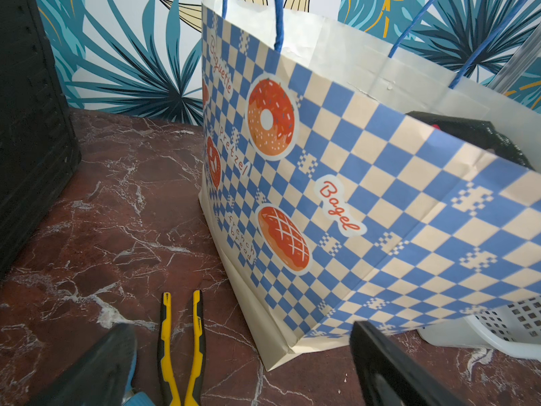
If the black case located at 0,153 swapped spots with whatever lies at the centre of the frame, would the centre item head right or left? left
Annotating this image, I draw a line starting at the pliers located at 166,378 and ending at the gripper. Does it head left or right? right
